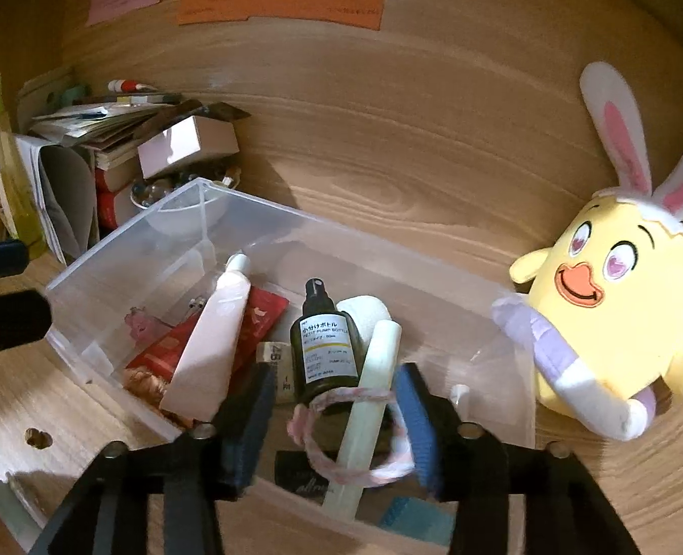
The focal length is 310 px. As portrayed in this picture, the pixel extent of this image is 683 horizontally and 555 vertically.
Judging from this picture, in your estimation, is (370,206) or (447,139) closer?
(447,139)

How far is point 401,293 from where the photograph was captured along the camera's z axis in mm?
215

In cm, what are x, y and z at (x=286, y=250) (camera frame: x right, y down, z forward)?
(-4.0, -2.0, 22.8)

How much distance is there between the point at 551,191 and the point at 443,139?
0.364ft

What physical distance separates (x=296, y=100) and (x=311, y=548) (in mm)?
332

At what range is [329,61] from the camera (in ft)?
0.727

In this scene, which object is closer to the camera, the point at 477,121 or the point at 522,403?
the point at 522,403

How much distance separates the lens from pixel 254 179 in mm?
310

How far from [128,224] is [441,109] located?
0.249 meters

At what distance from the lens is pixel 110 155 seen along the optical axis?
209 millimetres

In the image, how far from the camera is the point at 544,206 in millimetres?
241

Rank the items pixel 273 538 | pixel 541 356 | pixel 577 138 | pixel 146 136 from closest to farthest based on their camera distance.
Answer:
pixel 273 538
pixel 541 356
pixel 577 138
pixel 146 136

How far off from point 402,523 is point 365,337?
0.110 m

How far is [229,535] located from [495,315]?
8.42 inches

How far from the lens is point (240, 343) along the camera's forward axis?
0.193 metres

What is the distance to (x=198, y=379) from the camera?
5.70 inches

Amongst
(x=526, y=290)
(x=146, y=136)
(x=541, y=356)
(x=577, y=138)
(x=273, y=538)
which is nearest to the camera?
(x=273, y=538)

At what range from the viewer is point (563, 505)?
0.140 ft

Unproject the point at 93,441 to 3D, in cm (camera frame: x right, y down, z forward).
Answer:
(-15.5, 10.0, 12.9)

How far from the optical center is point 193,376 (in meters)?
0.145

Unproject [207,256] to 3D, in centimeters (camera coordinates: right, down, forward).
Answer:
(-11.5, -1.9, 25.2)

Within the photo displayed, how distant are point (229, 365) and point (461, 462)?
0.133 metres

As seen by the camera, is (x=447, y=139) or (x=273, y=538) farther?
(x=447, y=139)
